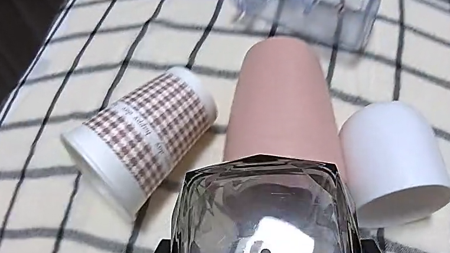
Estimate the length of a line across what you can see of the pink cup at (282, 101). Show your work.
Physical size ≈ 6.0 cm
Edges: (234, 95), (332, 108)
Size in pixels = √((332 − 234)² + (108 − 95)²) = 99 px
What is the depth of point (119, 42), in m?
0.316
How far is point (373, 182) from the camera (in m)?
0.189
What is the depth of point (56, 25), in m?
0.337
